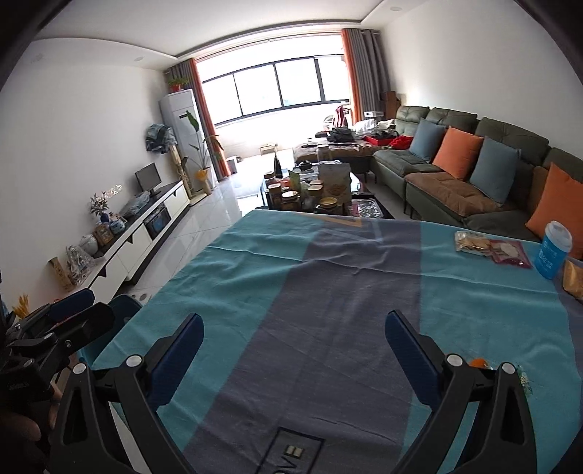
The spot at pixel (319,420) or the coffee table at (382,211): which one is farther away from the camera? coffee table at (382,211)
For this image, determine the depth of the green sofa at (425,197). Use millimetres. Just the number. 1270
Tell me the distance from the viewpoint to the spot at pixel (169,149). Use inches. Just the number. 101.1
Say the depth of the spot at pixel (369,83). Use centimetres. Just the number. 265.8
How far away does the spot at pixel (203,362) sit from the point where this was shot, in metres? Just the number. 0.203
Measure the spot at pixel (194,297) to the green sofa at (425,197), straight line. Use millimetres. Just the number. 1474
